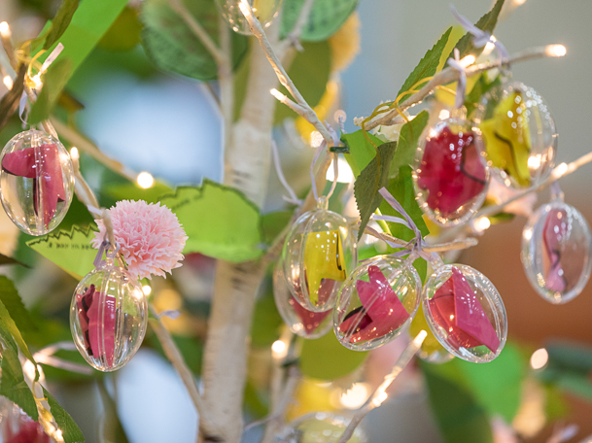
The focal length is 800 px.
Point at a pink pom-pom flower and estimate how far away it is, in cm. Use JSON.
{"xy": [146, 237], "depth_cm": 45.0}
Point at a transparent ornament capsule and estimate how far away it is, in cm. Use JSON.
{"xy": [318, 257], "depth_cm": 46.8}
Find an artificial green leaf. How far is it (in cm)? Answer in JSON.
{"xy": [218, 221], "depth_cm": 55.5}
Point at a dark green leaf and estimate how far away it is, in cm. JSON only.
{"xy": [14, 373], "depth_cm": 46.2}
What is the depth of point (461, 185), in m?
0.447
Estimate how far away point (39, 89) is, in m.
0.472
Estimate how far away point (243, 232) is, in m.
0.561
